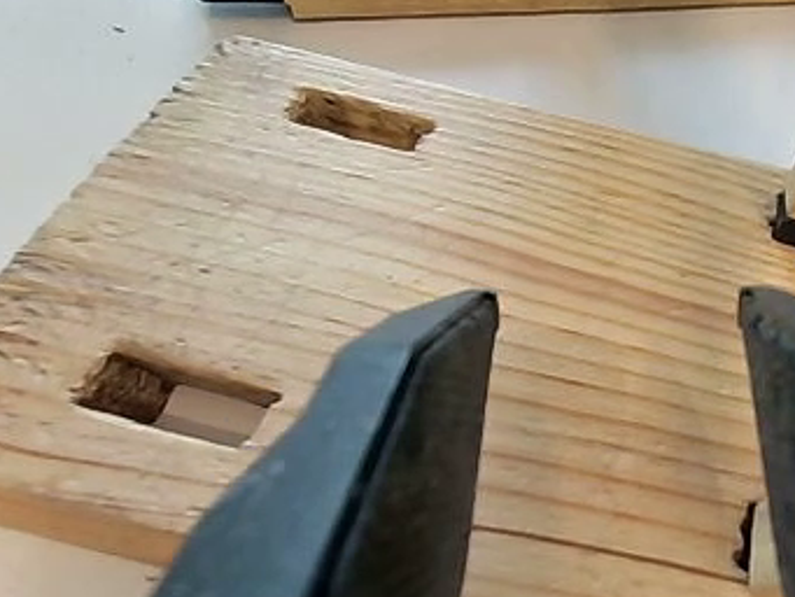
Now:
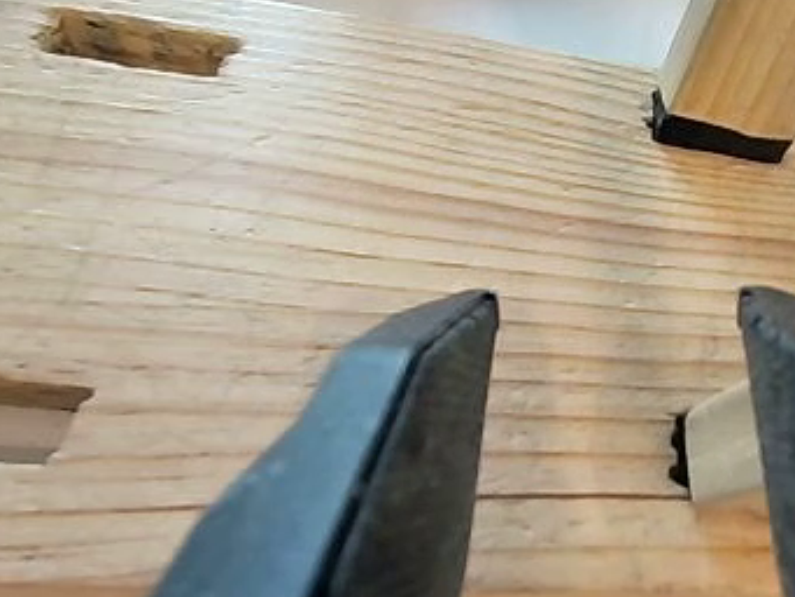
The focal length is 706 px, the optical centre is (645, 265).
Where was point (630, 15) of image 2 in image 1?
[781, 77]
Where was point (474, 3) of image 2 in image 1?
[642, 69]
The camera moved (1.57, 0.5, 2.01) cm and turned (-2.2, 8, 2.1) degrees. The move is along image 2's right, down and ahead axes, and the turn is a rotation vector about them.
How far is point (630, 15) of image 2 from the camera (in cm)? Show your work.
Same point in image 1: (781, 77)
Lens distortion: small
With the camera's turn undone = (781, 77) rotated by (2.2, -8, -2.1) degrees = (674, 48)
Shift in x = 674 - 630 = 44 px
Pixels from centre = 674 - 645 = 29 px
Depth = (focal length × move right - pixels from centre × move ahead) / shift = (706 × 1.57 - 29 × 2.01) / 44 = (1108.42 - 58.29) / 44 = 1050.13 / 44 = 23.9 cm
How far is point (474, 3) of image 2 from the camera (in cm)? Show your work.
Same point in image 1: (642, 69)
Lens distortion: small
With the camera's turn undone = (642, 69) rotated by (2.2, -8, -2.1) degrees = (534, 39)
Shift in x = 534 - 474 = 60 px
Pixels from centre = 534 - 645 = -111 px
Depth = (focal length × move right - pixels from centre × move ahead) / shift = (706 × 1.57 - (-111) × 2.01) / 60 = (1108.42 - (-223.11)) / 60 = 1331.53 / 60 = 22.2 cm
